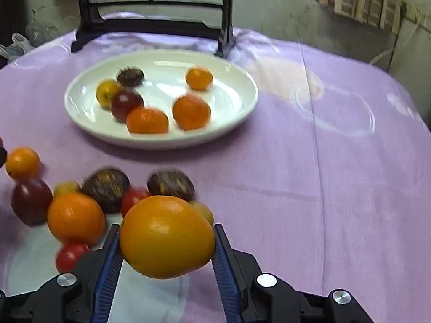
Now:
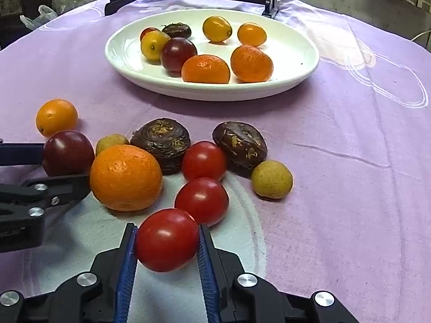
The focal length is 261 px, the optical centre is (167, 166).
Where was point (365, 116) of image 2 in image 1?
[301, 151]
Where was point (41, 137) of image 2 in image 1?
[9, 180]
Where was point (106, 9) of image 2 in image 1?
[72, 46]
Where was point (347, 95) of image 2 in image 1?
[286, 132]
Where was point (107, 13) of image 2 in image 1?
[74, 50]
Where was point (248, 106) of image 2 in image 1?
[184, 152]
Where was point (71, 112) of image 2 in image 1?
[35, 159]
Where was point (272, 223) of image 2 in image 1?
hidden
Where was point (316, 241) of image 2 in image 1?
hidden
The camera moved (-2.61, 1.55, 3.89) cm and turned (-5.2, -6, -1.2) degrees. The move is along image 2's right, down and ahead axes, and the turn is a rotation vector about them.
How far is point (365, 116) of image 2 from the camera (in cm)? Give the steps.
Match in image 1: (301, 151)
Lens distortion: too large to triangulate
Depth ≈ 21.3 cm
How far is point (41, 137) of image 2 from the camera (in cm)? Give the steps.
Match in image 1: (9, 180)
Lens distortion: too large to triangulate
Depth ≈ 23.0 cm
